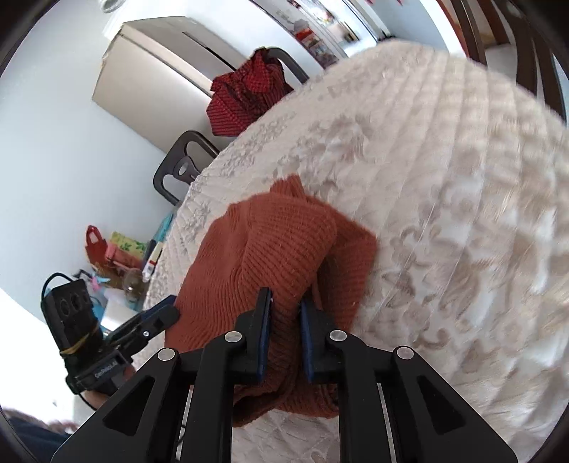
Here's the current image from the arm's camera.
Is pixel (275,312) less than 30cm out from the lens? yes
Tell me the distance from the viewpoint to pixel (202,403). approx. 4.7cm
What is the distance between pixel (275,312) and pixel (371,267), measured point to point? approx. 6.5cm
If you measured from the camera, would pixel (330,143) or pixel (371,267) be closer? pixel (371,267)
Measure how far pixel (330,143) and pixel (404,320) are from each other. approx. 20.8cm
